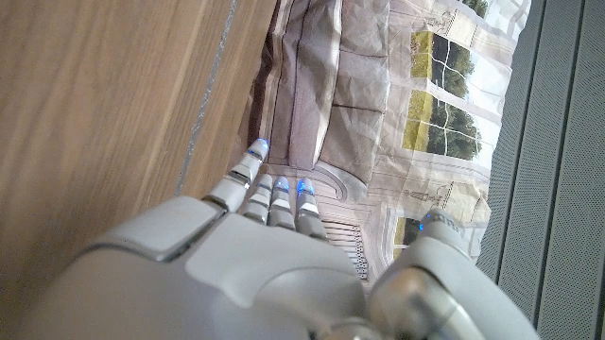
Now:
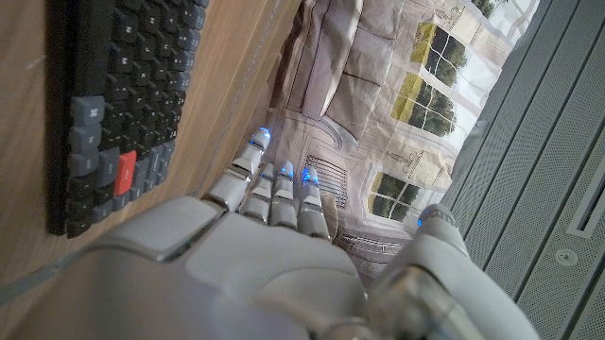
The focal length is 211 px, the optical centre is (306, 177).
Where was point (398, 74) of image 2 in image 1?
[402, 94]
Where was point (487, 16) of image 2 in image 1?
[482, 16]
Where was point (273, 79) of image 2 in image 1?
[246, 129]
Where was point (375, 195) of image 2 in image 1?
[401, 248]
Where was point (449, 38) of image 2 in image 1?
[450, 44]
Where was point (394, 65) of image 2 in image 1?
[395, 85]
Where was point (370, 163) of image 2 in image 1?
[386, 209]
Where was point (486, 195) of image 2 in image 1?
[511, 207]
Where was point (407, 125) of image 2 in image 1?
[426, 153]
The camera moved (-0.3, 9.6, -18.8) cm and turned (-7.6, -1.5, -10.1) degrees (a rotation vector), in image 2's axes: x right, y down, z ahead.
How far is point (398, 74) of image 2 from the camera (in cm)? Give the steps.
Match in image 1: (402, 94)
Lens distortion: small, but non-square pixels can throw off triangulation
Estimated depth ≈ 72.4 cm
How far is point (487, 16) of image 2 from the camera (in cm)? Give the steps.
Match in image 1: (482, 16)
Lens distortion: small, but non-square pixels can throw off triangulation
Estimated depth ≈ 81.5 cm
